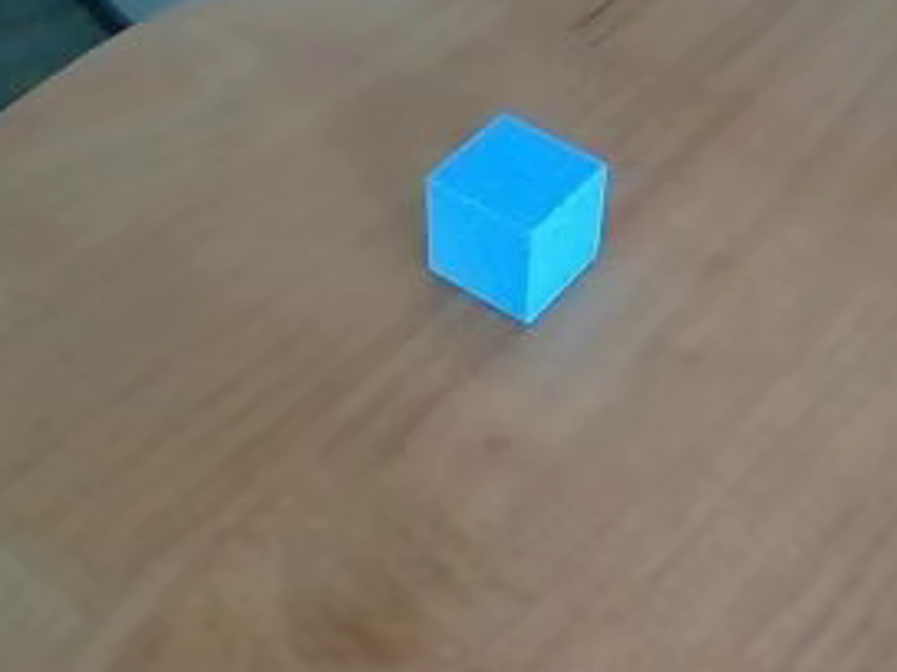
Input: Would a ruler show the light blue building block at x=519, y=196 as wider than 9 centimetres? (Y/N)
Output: N
